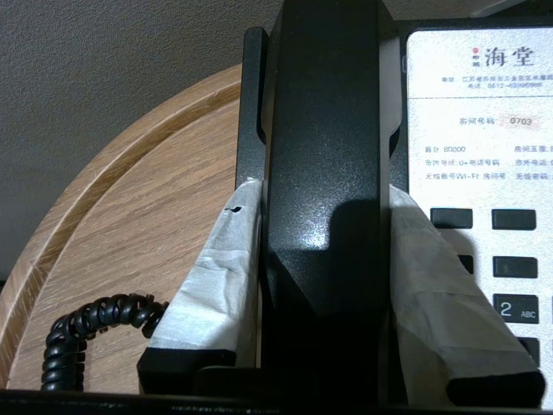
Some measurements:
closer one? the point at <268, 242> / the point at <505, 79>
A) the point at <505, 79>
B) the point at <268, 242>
B
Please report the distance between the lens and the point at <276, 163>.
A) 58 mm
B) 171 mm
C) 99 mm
C
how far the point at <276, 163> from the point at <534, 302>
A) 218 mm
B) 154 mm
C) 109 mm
C
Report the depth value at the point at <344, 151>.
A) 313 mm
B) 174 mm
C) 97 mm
C
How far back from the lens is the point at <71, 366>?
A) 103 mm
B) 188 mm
B
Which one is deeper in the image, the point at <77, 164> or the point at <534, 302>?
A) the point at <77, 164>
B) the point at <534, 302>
A
